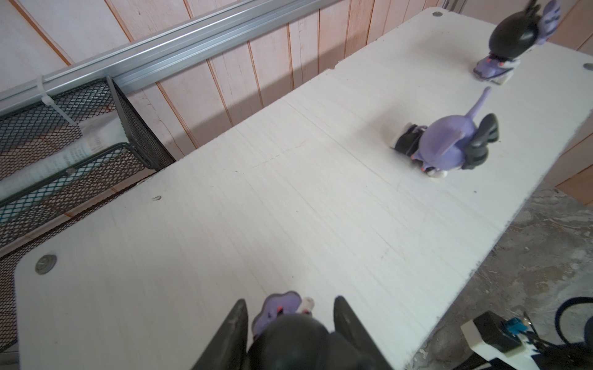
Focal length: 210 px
How far sideways must you move the gripper to be aligned with the toppled figurine @ (523, 31)? (Unit: centimetres) Roughly is fine.
Answer:
18 to the right
How far sideways must you move the gripper to be aligned with the purple figurine @ (447, 144)? (Unit: centimetres) Roughly is fine.
Answer:
9 to the right
Looking at this wrist-camera photo, should the end effector go up or down to be pointed right at the purple figurine @ (447, 144)?
Answer:
up
Quick check: fingertips to the purple figurine @ (447, 144), along the approach axis, how far? (Unit: centimetres) Roughly is fine. Number only.
Answer:
6
After a 6 cm push forward along its pointing axis, is the end effector still shy of the toppled figurine @ (523, 31)? Reply YES or NO.
Answer:
YES
